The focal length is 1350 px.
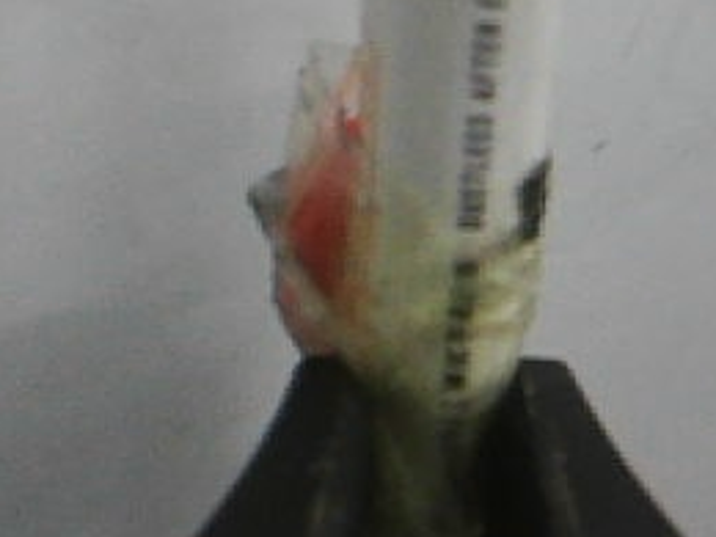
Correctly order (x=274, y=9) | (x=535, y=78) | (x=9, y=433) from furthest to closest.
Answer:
(x=9, y=433) → (x=274, y=9) → (x=535, y=78)

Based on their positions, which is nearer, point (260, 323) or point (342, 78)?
point (342, 78)

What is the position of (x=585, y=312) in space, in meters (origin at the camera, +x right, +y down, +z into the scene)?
(0.032, 0.006, 0.195)

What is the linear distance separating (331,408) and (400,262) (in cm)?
1.2

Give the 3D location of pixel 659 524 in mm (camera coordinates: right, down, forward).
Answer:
(19, 16, 89)

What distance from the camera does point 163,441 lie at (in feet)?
0.597

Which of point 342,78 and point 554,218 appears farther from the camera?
point 554,218

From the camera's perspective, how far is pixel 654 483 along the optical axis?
23.2 centimetres

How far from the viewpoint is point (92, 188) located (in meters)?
0.150

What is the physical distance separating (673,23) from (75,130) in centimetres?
7.3

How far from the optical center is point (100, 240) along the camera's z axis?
0.511ft

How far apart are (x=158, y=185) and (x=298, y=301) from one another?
4.1 centimetres

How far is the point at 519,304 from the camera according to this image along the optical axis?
11.0cm

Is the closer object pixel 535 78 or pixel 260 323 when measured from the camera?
pixel 535 78

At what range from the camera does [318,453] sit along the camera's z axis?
9.6cm

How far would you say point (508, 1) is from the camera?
9.0cm

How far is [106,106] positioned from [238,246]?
28mm

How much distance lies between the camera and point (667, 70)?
16.9cm

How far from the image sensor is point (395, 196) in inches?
4.05

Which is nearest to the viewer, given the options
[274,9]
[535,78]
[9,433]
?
[535,78]

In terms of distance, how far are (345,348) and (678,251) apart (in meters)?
0.093

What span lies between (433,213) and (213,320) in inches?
2.88

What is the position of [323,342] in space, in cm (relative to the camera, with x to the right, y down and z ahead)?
(-0.3, 0.6, 11.7)
